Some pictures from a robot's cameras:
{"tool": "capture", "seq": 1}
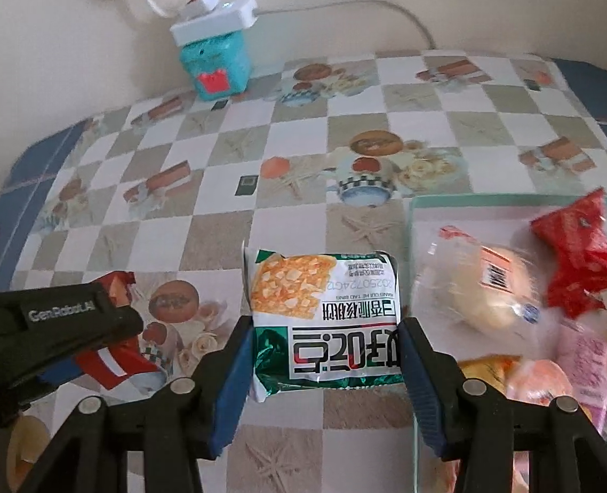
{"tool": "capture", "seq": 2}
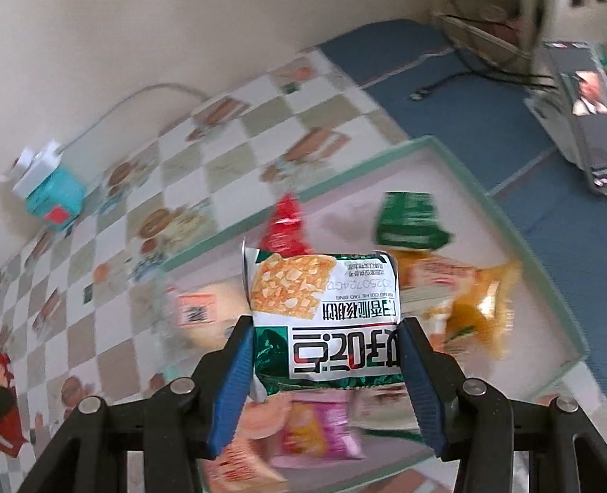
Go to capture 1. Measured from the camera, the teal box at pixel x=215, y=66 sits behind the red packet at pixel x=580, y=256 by 213 mm.
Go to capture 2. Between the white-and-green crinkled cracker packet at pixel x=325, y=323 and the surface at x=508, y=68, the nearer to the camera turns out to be the white-and-green crinkled cracker packet at pixel x=325, y=323.
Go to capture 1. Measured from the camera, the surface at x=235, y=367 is 85 mm away.
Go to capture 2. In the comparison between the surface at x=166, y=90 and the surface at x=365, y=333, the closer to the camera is the surface at x=365, y=333.
